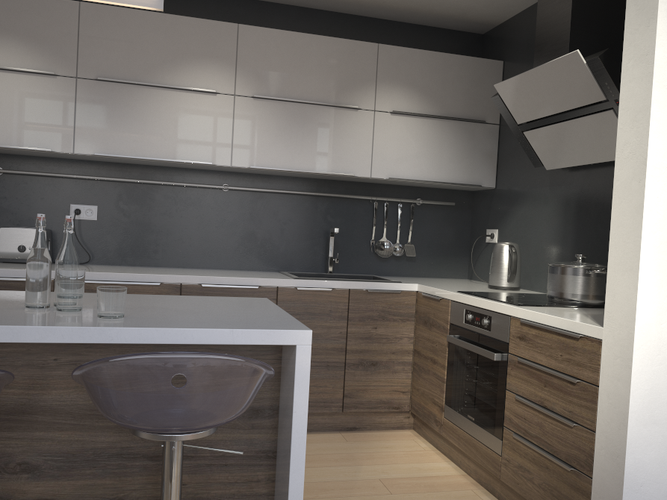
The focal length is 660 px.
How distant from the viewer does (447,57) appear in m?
4.03

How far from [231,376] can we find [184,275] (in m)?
2.01

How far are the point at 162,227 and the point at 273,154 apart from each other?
0.81 metres

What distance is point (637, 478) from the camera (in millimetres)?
2024

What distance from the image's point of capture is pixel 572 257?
333 cm

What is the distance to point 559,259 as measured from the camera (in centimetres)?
344

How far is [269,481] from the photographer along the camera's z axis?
1.94m

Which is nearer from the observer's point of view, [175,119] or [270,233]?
[175,119]

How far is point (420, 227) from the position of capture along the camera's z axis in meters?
4.38

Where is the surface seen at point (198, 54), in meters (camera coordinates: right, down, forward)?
(-0.74, -1.07, 3.68)

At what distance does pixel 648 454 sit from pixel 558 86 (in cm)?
164

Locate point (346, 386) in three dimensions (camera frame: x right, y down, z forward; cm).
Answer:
(7, 76, 366)

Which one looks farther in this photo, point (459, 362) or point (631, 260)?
point (459, 362)

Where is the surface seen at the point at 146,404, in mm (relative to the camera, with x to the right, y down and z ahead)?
(-406, 337, 1448)

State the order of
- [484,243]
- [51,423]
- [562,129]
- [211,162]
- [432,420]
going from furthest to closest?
1. [484,243]
2. [211,162]
3. [432,420]
4. [562,129]
5. [51,423]

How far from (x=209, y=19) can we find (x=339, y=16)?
90 cm

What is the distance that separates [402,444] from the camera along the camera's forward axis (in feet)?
11.6

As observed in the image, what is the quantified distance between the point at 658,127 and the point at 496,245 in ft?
5.65

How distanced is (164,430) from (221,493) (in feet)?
1.71

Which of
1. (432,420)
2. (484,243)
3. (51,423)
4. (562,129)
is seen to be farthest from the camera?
(484,243)

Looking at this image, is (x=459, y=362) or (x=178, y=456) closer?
(x=178, y=456)

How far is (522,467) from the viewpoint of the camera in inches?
102

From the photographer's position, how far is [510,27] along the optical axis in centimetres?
407
